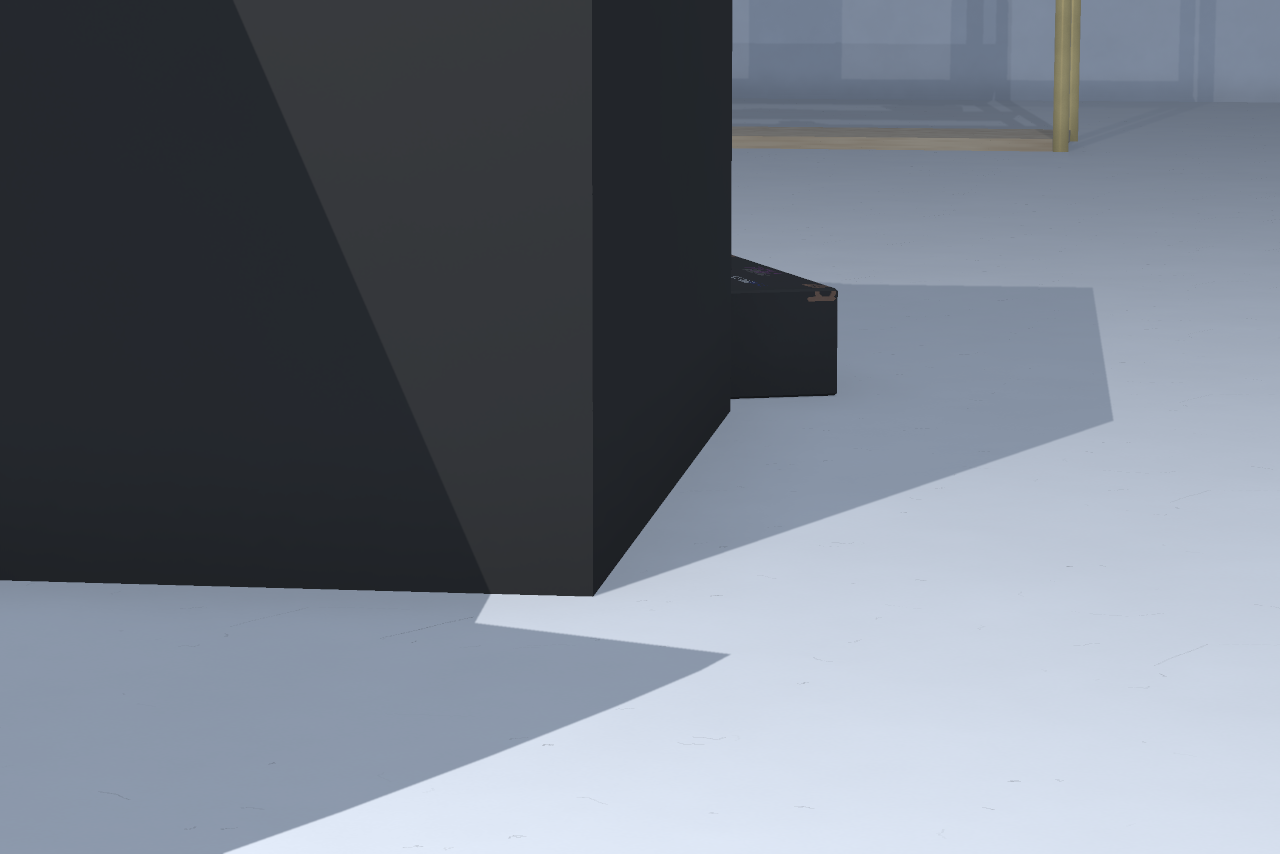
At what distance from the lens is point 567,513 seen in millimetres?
671

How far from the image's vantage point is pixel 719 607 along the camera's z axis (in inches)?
26.06

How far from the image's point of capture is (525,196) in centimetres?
66.2

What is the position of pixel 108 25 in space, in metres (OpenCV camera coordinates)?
(-0.120, -0.090, 0.669)

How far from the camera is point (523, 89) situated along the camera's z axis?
659mm

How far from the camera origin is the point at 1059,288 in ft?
4.456

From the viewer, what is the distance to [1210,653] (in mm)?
616

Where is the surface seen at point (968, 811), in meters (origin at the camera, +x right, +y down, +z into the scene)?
(0.055, 0.064, 0.498)

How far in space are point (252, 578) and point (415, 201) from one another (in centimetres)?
9.6

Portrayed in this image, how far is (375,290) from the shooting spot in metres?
0.670

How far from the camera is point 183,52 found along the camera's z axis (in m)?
0.668

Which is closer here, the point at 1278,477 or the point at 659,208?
the point at 659,208

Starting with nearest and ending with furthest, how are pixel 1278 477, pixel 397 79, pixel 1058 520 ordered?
1. pixel 397 79
2. pixel 1058 520
3. pixel 1278 477

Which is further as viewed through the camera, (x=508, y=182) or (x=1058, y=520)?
(x=1058, y=520)

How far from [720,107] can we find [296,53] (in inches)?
10.82

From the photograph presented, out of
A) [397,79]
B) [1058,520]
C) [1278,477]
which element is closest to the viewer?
[397,79]

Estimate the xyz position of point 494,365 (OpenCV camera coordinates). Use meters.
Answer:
(-0.033, -0.014, 0.669)

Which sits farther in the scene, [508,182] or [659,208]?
[659,208]

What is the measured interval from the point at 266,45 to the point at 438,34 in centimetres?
3.9

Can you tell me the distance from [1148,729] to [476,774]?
0.418 ft

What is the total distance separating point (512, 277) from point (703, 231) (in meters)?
0.221

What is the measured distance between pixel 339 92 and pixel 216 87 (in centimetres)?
2.8

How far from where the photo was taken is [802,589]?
0.682 metres
